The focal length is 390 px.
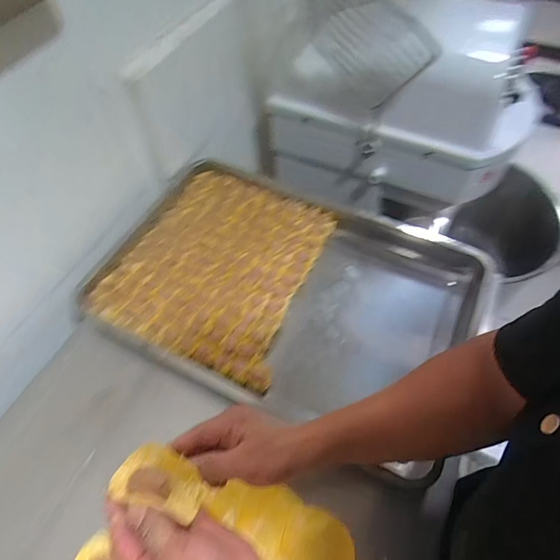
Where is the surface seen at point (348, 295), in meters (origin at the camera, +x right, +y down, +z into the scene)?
(0.116, 0.026, 0.652)

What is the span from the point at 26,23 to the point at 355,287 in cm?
55.3

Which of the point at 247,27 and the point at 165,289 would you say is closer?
the point at 165,289

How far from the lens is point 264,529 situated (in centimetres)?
47.5

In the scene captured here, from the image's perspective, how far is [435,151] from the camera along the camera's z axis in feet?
2.520

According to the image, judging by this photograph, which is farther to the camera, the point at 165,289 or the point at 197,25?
the point at 197,25

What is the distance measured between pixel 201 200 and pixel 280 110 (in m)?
0.278

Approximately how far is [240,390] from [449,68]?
24.57 inches

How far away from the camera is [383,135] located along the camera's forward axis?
0.775 metres

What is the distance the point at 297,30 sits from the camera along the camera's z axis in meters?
0.707

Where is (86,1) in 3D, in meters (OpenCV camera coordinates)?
(-0.381, -0.550, 0.761)

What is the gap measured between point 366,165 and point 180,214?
0.411 metres

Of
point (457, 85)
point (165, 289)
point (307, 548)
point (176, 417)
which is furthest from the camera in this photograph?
point (457, 85)

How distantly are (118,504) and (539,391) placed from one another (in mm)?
417

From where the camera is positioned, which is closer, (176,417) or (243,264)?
(176,417)

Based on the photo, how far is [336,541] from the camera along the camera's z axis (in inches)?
18.60

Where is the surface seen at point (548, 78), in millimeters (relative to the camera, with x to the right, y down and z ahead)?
(1488, -1119, 2140)

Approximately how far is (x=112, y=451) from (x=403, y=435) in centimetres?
40.3

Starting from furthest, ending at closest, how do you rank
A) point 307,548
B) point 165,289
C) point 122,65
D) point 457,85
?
point 122,65, point 457,85, point 165,289, point 307,548

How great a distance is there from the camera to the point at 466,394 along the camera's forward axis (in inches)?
15.04

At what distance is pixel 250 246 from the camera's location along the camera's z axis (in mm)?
680

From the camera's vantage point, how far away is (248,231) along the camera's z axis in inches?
27.28

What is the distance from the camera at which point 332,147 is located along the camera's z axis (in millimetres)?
843
